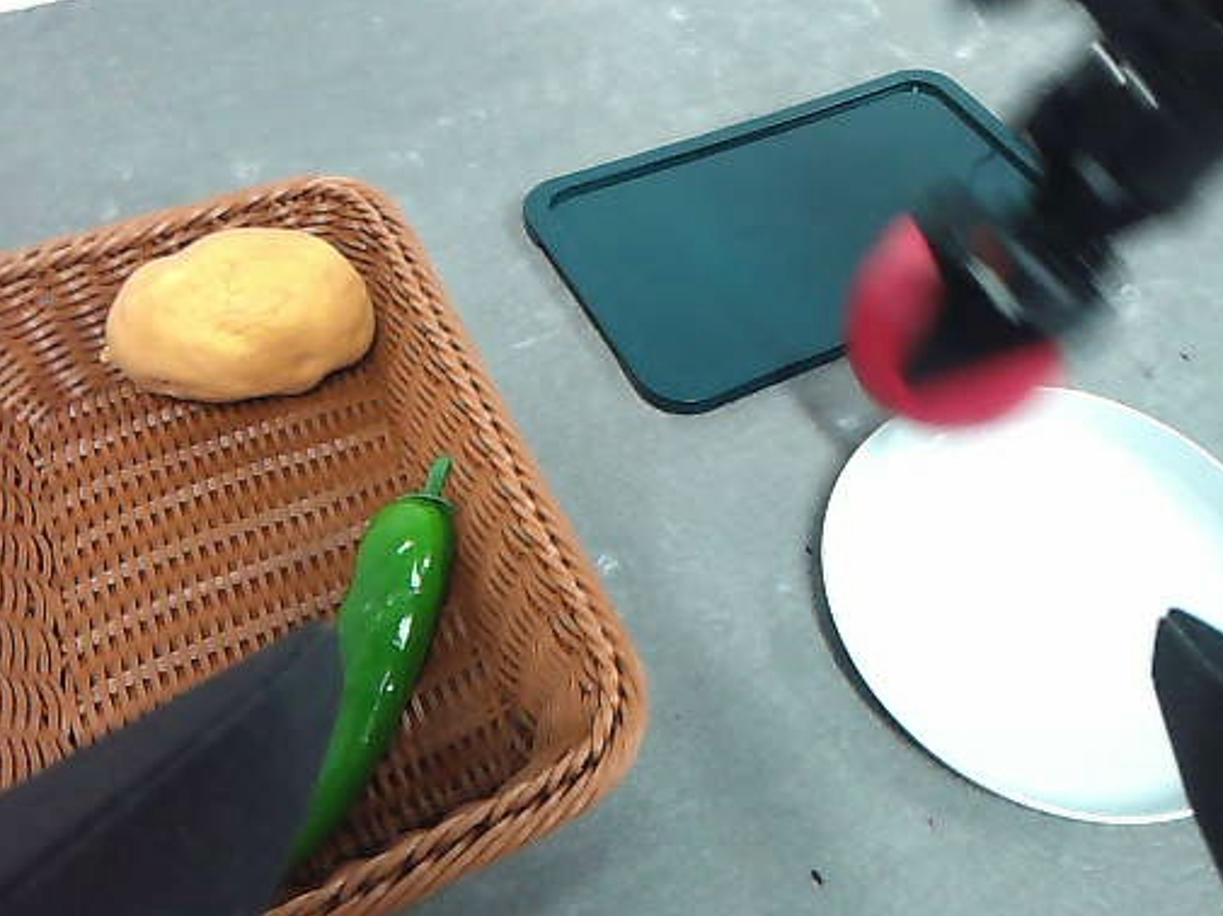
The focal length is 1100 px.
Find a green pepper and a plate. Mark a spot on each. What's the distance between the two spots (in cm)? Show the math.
Green pepper: at (386, 626), depth ≈ 36.1 cm
Plate: at (1071, 626), depth ≈ 42.4 cm
Difference across the image ≈ 24.3 cm
Depth difference = 42.4 - 36.1 = 6.3 cm
Total distance = sqrt(difference across the image^2 + depth difference^2) = sqrt(24.3^2 + 6.3^2) = 25.1 cm
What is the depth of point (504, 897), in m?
0.348
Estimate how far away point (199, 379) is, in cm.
41.3
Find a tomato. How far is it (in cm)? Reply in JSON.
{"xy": [887, 321], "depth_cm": 40.9}
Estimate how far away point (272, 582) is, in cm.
40.0
